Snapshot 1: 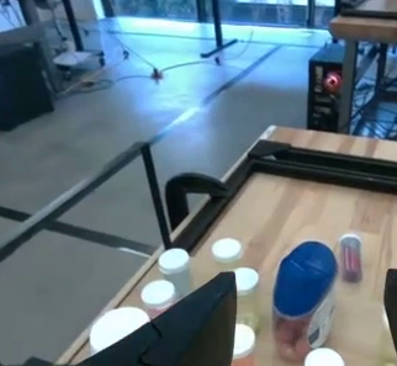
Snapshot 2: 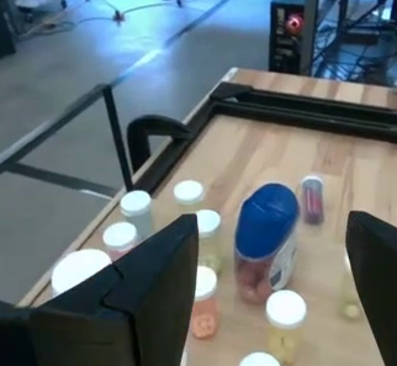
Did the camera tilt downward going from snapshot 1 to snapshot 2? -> Yes
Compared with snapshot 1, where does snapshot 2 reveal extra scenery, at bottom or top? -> Bottom
